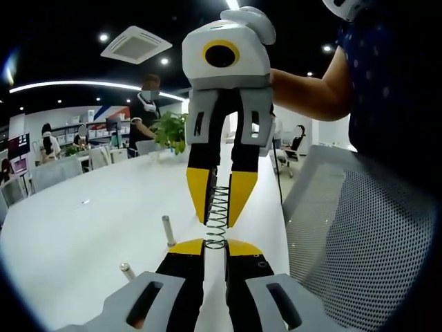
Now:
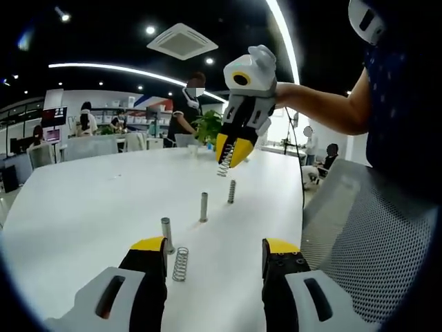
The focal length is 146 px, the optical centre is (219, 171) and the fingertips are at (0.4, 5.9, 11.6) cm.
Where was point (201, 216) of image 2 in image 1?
[168, 240]
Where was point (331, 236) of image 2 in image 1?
[320, 233]
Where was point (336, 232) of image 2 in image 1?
[325, 228]
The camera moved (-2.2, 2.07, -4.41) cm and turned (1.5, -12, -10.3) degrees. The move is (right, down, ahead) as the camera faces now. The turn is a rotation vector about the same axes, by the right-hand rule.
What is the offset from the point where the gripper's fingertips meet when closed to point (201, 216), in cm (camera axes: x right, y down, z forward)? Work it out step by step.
In image 1: (168, 240)
Lens distortion: too large to triangulate
Depth by eye ≈ 26.9 cm
Right of the camera = (x − centre x) × depth ÷ focal length = (201 − 219) × 26.9 ÷ 146 = -3.3 cm
Down from the camera = (y − centre y) × depth ÷ focal length = (216 − 171) × 26.9 ÷ 146 = 8.3 cm
From the fingertips = (right, down, depth) − fingertips = (-3.3, 8.3, 26.9) − (0.4, 5.9, 11.6) = (-3.7, 2.4, 15.3) cm
Would the fingertips close on that exact spot? no
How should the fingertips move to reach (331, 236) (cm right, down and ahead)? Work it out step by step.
In image 1: (320, 233)
Lens distortion: noticeable, but triangulation still works here
Without the rotation = (320, 233) rotated by (-1.5, 12, 10.3) degrees = (359, 274)
Disparity in y = 274 − 236 = 38 px
Pixels from centre = 274 − 171 = 103 px
Depth = (focal length × move down − pixels from centre × move ahead) ÷ disparity = (146 × 2.07 − 103 × (-4.41)) ÷ 38 = (302.22 − (-454.23)) ÷ 38 = 756.45 ÷ 38 = 19.9 cm
Right of the camera ≈ 21.7 cm
Down from the camera ≈ 12.6 cm
From the fingertips = (right, down, depth) − fingertips = (21.7, 12.6, 19.9) − (0.4, 5.9, 11.6) = (21.3, 6.7, 8.3) cm
Would the fingertips close on that exact spot? no
